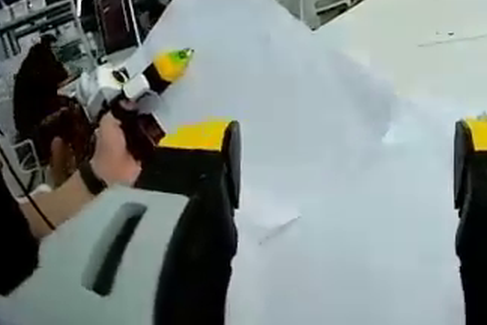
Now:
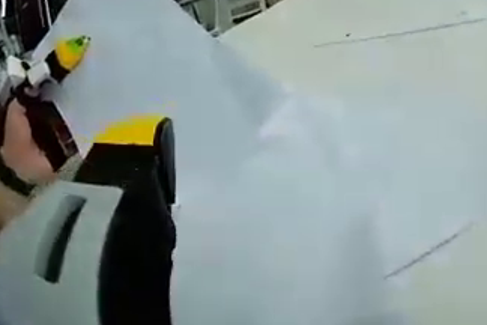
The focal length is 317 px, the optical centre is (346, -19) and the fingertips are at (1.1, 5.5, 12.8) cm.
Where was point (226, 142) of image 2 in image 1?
[341, 149]
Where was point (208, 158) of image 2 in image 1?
[318, 166]
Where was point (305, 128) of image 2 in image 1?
[423, 134]
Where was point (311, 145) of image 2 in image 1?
[428, 151]
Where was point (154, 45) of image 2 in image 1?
[261, 53]
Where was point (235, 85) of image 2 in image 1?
[349, 90]
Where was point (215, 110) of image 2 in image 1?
[331, 118]
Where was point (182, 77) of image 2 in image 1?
[292, 84]
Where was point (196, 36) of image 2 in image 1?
[304, 42]
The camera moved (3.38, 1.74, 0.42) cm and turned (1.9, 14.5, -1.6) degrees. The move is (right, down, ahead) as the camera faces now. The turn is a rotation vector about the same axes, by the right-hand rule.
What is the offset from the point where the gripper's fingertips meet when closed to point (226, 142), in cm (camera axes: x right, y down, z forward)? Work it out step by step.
In image 1: (341, 149)
Lens distortion: too large to triangulate
Estimated depth: about 26.3 cm
Right of the camera: about -11.7 cm
Down from the camera: about 15.5 cm
Offset = (right, down, depth) - fingertips = (-11.7, 15.5, 26.3) - (1.1, 5.5, 12.8) = (-12.8, 10.0, 13.5) cm
Between the fingers? no
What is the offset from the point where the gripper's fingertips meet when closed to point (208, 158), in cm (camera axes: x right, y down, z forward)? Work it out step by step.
In image 1: (318, 166)
Lens distortion: too large to triangulate
Estimated depth: about 25.6 cm
Right of the camera: about -13.7 cm
Down from the camera: about 17.5 cm
Offset = (right, down, depth) - fingertips = (-13.7, 17.5, 25.6) - (1.1, 5.5, 12.8) = (-14.8, 12.0, 12.8) cm
Between the fingers? no
